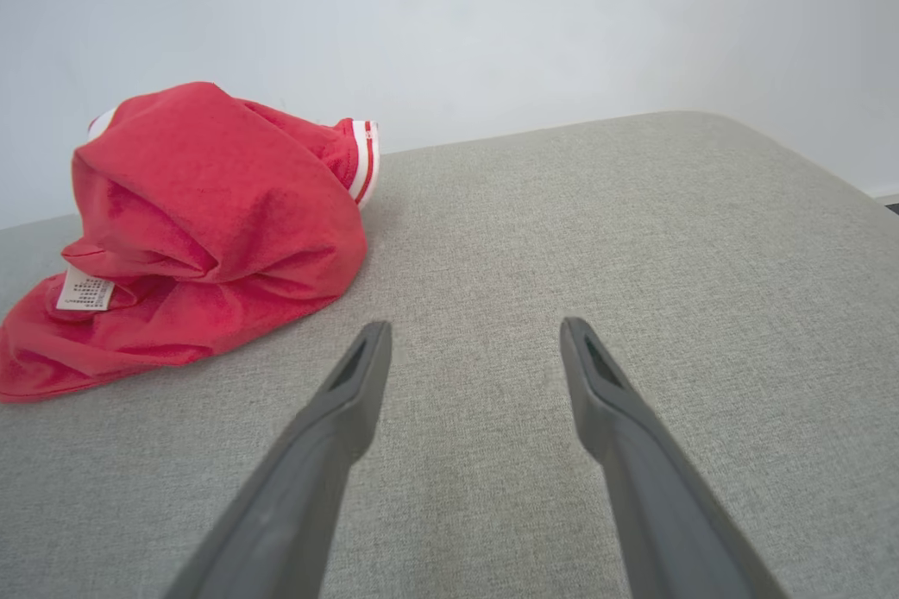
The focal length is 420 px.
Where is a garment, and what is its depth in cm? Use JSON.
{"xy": [195, 236], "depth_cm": 19.3}
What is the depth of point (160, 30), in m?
0.486
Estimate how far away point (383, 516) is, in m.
0.178
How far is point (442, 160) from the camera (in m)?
0.412
